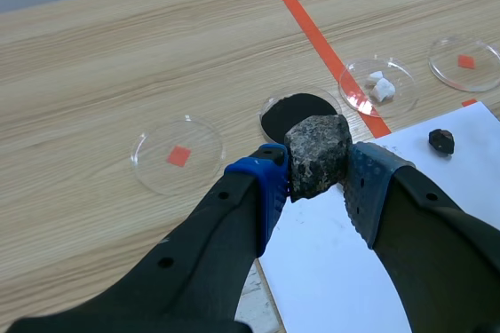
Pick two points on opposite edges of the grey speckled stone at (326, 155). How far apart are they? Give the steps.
Real span ≈ 2.3 cm
Opposite edges: (291, 160), (347, 153)
Span in pixels = √((347 - 291)² + (160 - 153)²) = 56 px
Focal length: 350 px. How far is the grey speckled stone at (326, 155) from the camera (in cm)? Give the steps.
Distance = focal length · real span / span in pixels = 350 · 2.3 / 56 = 14.4 cm
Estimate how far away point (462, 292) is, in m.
0.082
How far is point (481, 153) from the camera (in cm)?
36.1
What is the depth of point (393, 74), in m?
0.420
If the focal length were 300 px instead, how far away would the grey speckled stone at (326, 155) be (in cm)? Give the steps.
Distance = focal length · real span / span in pixels = 300 · 2.3 / 56 = 12.3 cm
